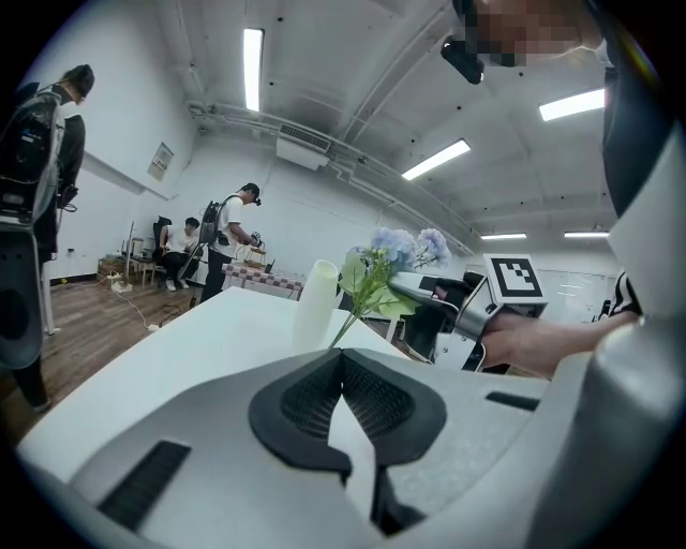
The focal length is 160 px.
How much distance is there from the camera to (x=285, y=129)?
2033 mm

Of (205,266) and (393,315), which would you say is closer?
(393,315)

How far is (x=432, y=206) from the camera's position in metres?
4.119

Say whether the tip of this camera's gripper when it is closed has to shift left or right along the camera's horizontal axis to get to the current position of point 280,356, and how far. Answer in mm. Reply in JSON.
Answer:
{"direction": "left", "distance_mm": 140}

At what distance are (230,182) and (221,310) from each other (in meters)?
3.335

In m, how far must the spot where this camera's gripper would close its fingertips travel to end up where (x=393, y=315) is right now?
0.122

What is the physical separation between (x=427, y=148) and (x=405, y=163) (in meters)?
0.658

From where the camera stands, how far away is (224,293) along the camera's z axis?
0.561m

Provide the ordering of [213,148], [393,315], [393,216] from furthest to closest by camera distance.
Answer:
[393,216] → [213,148] → [393,315]

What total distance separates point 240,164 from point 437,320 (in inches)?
151.56

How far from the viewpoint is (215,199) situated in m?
2.490

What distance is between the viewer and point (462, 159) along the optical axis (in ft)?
7.787

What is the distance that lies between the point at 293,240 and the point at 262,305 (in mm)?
2758

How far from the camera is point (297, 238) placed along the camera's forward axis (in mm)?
3186

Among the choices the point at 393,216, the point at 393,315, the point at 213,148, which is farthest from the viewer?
the point at 393,216

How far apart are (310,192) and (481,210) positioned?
4.770 meters

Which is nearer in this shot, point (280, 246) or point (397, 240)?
point (397, 240)

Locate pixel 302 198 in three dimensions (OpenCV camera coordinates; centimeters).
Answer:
(-80.4, -149.4, 312.0)

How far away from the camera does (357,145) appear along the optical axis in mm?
2855

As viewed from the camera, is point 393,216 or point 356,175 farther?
point 393,216

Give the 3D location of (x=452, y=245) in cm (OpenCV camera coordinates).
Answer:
(372.3, -87.9, 476.1)

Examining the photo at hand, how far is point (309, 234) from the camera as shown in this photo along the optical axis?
10.694 feet

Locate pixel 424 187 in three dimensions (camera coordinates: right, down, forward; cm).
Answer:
(221.2, -224.1, 373.6)

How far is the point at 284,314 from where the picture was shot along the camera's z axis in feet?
1.894

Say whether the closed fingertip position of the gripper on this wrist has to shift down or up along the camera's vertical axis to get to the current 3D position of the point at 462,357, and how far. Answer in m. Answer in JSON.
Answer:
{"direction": "down", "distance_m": 0.033}

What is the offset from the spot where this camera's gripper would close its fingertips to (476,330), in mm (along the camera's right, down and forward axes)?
(126, 6, 18)

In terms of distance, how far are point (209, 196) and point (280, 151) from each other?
160.9 centimetres
